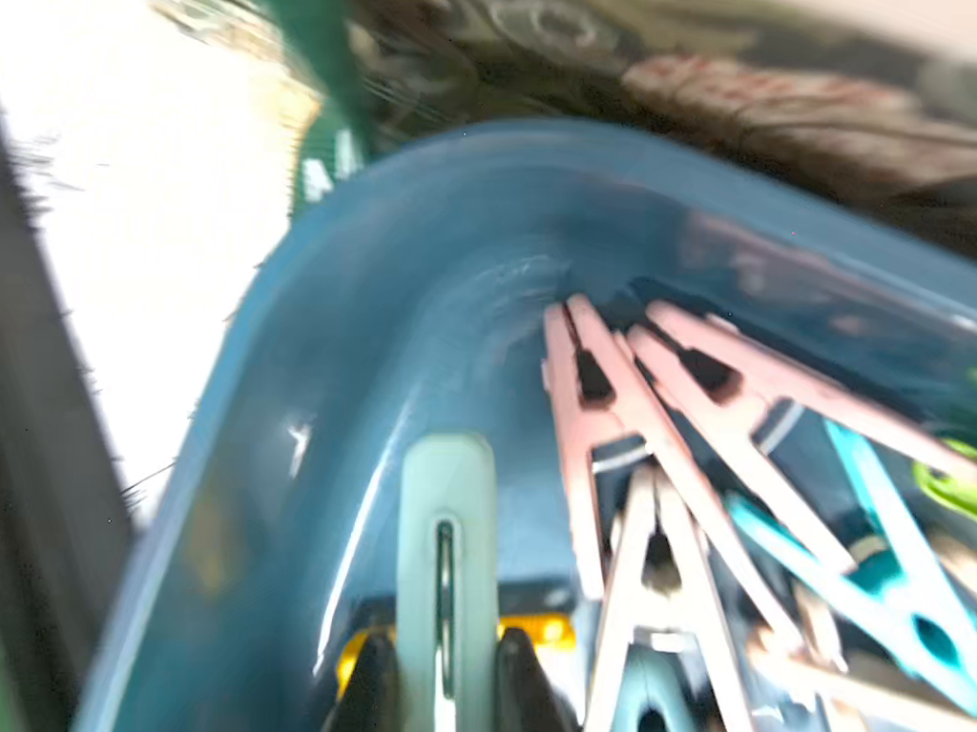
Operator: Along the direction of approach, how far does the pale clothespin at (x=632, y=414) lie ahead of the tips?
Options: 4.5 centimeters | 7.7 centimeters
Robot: 4.5 centimeters
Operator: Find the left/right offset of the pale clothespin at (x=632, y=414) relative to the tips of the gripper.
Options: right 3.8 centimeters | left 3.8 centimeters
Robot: right 3.8 centimeters
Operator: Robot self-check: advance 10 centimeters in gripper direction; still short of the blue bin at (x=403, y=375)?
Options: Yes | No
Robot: No
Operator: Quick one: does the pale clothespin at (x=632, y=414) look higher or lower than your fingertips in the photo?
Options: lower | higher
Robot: higher
